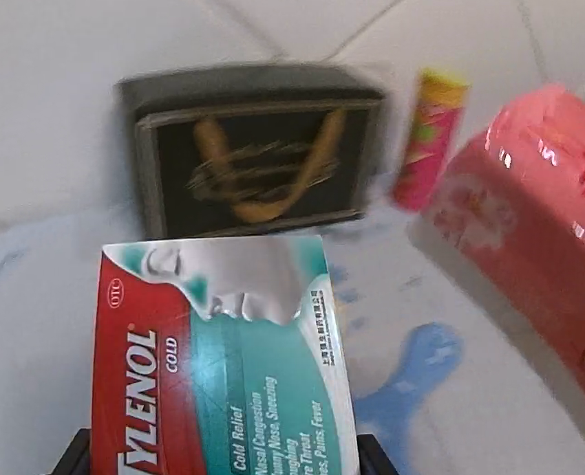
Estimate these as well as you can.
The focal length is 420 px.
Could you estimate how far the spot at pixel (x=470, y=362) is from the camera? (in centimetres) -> 39.6cm.
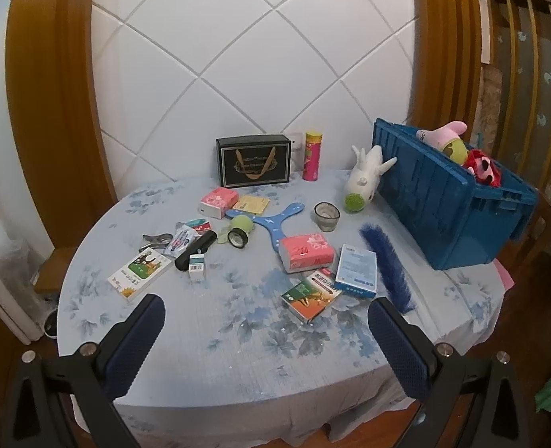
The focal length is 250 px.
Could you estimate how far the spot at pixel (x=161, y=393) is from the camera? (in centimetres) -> 32.4cm.
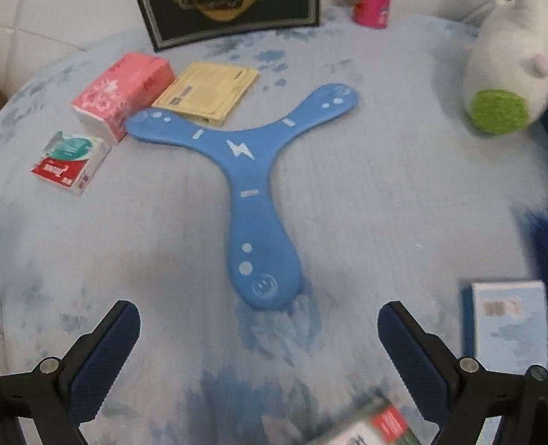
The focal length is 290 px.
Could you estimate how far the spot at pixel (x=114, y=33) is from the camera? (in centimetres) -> 44.6cm.
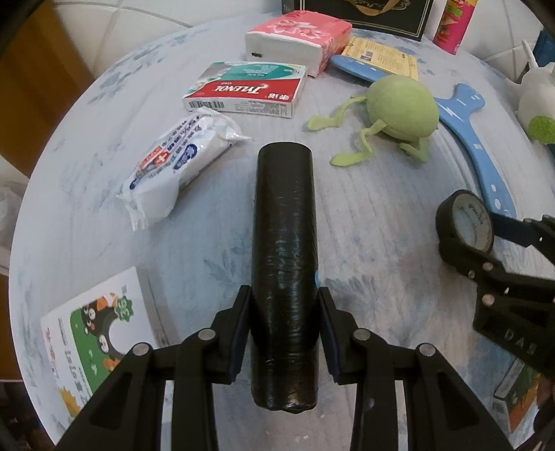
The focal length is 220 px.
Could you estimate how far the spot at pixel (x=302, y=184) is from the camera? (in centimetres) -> 11.9cm.
